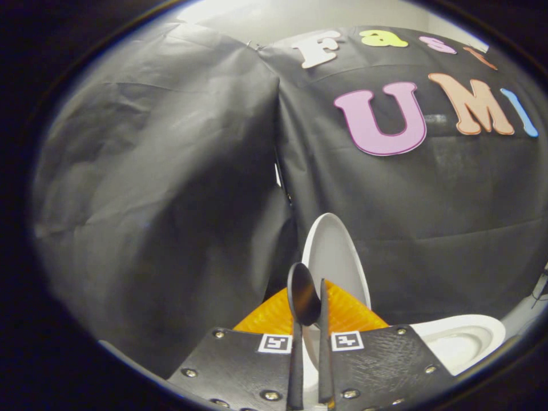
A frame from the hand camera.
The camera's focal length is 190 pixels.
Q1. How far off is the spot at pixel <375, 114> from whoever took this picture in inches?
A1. Somewhere near 20.7 inches.

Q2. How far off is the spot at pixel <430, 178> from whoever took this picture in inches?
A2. Somewhere near 17.5 inches.

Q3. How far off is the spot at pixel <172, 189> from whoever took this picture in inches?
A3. Somewhere near 10.5 inches.

